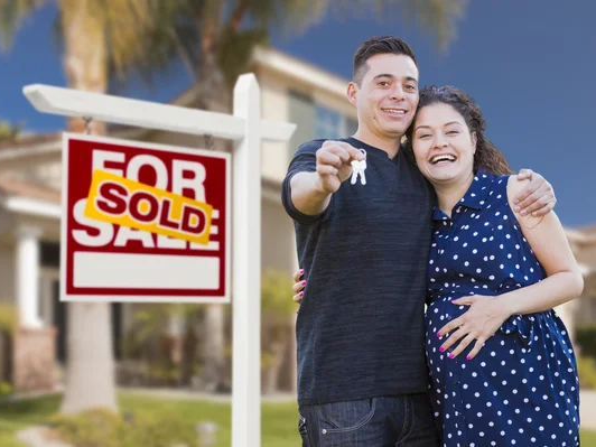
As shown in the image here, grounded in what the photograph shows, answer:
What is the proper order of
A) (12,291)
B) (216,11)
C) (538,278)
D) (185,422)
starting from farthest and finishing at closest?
(12,291)
(216,11)
(185,422)
(538,278)

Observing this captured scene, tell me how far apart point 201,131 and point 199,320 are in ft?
36.3

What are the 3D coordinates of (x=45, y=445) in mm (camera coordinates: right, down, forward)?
(-2772, 2434, 9013)

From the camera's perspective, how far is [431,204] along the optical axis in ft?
8.02

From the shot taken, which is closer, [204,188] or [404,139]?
[404,139]

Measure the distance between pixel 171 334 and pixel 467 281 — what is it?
13.3 metres

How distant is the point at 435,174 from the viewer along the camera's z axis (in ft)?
7.91

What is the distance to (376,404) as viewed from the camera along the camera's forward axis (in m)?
2.29

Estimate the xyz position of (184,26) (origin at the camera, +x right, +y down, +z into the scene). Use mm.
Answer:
(-1989, -3450, 14396)

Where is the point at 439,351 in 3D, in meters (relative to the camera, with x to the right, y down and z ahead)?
(0.39, 0.35, 2.28)

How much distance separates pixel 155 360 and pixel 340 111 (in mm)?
6848

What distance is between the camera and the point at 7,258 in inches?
664

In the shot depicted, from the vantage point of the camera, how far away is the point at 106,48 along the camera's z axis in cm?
1109

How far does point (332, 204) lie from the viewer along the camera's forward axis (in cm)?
229

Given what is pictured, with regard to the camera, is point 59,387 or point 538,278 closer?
point 538,278

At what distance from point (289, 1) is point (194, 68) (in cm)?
218

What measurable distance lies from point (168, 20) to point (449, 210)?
11.3 m

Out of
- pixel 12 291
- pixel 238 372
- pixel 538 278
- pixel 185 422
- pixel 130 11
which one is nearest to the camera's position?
pixel 538 278

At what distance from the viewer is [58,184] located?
57.0 feet

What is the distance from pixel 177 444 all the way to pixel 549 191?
697 cm

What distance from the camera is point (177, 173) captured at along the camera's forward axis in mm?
3396

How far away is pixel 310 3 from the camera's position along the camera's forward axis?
13245mm

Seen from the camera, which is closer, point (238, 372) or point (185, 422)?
point (238, 372)
